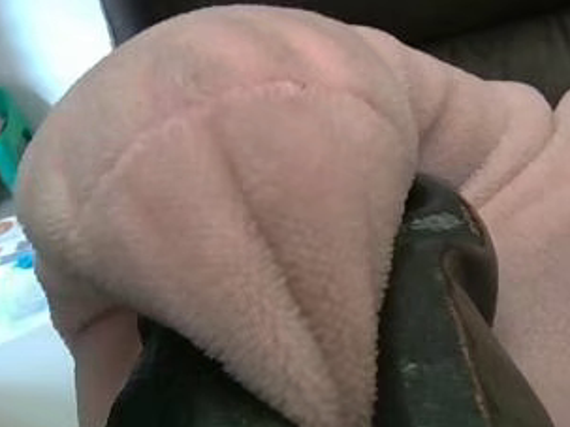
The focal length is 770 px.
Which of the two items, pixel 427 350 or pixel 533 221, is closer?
pixel 427 350

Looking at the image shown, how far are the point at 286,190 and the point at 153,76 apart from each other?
18mm

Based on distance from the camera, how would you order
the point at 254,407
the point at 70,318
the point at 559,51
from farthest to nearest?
the point at 559,51 > the point at 70,318 > the point at 254,407

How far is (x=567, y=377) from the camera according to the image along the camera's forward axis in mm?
92

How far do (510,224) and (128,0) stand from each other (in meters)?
0.712

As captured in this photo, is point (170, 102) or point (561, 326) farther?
point (561, 326)

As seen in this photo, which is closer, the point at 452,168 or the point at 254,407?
the point at 254,407

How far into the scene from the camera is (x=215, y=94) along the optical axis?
2.59 inches

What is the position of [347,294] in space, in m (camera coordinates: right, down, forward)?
(0.005, 0.006, 0.061)

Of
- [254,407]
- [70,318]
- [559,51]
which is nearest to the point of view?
[254,407]

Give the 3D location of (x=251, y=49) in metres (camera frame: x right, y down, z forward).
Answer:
(-0.003, -0.016, 0.072)

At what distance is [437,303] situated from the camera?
0.209ft

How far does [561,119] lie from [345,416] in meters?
0.077

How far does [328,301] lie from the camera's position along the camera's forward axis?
0.061m

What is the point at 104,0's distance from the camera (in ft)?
2.565

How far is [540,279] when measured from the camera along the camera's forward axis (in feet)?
0.328

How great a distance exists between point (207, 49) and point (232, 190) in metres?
0.017

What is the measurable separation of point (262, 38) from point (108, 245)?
1.02 inches

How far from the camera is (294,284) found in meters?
0.061

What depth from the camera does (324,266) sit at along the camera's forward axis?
6.1 cm

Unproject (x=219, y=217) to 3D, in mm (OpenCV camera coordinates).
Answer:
(-5, 0, 60)

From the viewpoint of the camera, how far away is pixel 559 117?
0.119 meters
